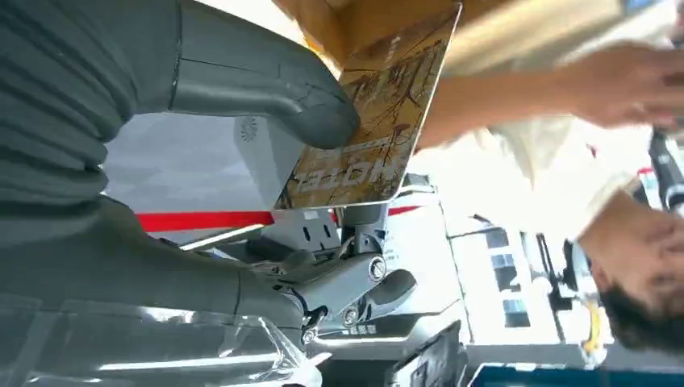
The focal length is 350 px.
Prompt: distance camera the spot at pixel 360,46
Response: 246 millimeters

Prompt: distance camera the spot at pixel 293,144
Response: 1242 millimeters

